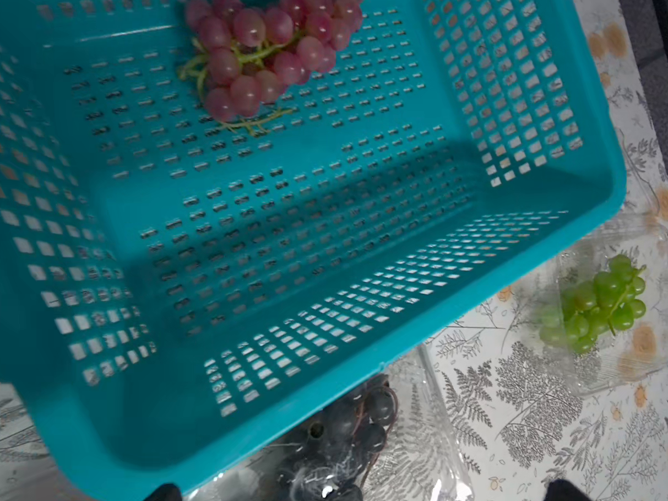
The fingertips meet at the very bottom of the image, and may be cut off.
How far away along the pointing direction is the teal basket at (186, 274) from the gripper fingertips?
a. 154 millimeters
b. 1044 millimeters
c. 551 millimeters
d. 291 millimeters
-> a. 154 millimeters
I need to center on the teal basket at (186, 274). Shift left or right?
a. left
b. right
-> a. left
